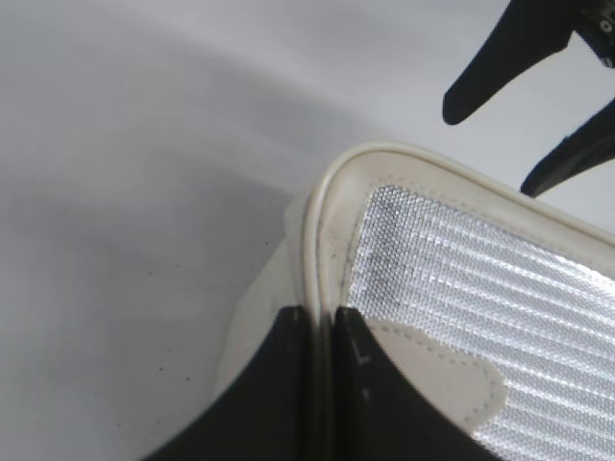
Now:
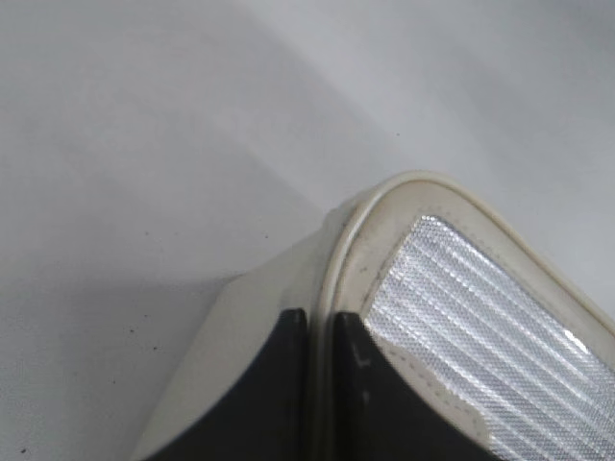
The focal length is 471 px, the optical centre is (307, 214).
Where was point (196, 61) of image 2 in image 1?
[148, 104]
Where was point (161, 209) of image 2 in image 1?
[154, 254]
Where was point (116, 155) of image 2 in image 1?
[97, 215]
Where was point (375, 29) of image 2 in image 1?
[314, 15]
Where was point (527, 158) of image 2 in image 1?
[505, 92]
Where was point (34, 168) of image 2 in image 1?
[23, 252]
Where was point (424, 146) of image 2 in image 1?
[396, 113]
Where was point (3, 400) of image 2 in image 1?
out of view
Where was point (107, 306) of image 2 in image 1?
[128, 361]
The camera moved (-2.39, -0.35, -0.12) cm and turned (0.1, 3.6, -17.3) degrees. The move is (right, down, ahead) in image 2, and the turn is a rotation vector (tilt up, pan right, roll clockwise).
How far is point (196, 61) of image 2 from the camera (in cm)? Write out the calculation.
Same point in image 1: (148, 104)
Lens distortion: small
Corrected for the turn = (148, 104) rotated by (-0.1, -3.6, 17.3) degrees = (156, 55)
Shift in x = 156 - 196 = -40 px
Pixels from centre = 156 - 307 = -151 px
Depth = (focal length * move right - pixels from centre * move ahead) / shift = (471 * (-2.39) - (-151) * (-0.12)) / (-40) = (-1125.69 - 18.12) / (-40) = -1143.81 / (-40) = 28.6 cm
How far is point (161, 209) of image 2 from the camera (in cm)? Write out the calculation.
Same point in image 1: (154, 254)
Lens distortion: small
Corrected for the turn = (154, 254) rotated by (-0.1, -3.6, 17.3) degrees = (116, 203)
Shift in x = 116 - 161 = -45 px
Pixels from centre = 116 - 307 = -191 px
Depth = (focal length * move right - pixels from centre * move ahead) / shift = (471 * (-2.39) - (-191) * (-0.12)) / (-45) = (-1125.69 - 22.92) / (-45) = -1148.61 / (-45) = 25.5 cm
